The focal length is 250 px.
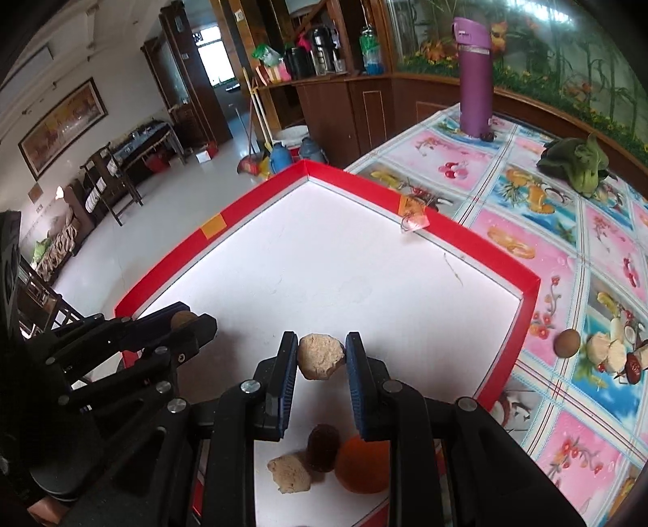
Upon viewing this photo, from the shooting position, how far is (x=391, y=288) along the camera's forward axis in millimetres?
177

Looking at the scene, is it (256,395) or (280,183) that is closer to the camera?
(256,395)

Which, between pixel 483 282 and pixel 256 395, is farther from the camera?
pixel 483 282

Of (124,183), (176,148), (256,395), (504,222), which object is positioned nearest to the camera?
(256,395)

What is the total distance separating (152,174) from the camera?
119.61 inches

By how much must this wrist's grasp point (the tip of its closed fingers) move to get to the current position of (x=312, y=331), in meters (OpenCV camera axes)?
(-0.007, 0.003, 0.038)

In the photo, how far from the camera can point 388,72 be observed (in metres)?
0.972

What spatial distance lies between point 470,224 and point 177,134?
446.8 centimetres

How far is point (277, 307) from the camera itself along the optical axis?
0.602 ft

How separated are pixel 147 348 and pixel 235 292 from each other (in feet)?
0.329

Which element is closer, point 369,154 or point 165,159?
point 369,154

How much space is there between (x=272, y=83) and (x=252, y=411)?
6.382 feet

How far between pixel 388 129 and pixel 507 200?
1285 mm

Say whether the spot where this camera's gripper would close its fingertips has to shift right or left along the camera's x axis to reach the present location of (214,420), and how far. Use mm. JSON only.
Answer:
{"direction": "left", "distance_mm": 33}

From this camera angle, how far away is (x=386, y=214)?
0.219m

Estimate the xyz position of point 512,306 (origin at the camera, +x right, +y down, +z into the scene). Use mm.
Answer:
(146, 24, 148)

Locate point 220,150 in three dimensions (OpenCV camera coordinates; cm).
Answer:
(-130.4, -160.4, 277.4)

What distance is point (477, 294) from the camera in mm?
160

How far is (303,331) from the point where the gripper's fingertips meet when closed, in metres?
0.041

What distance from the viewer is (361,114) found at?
3.880 ft

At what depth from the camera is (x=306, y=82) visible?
3.824ft

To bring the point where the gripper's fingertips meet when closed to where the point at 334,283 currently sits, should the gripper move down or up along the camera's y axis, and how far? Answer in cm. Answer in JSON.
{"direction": "up", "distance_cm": 2.9}

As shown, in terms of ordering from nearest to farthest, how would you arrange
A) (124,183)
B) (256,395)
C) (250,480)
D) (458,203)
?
(250,480), (256,395), (458,203), (124,183)

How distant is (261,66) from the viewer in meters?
1.293

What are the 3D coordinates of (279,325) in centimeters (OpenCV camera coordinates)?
(-3.0, 3.7, 17.4)

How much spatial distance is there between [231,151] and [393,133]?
7.113 feet

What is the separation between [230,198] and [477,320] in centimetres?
198.6
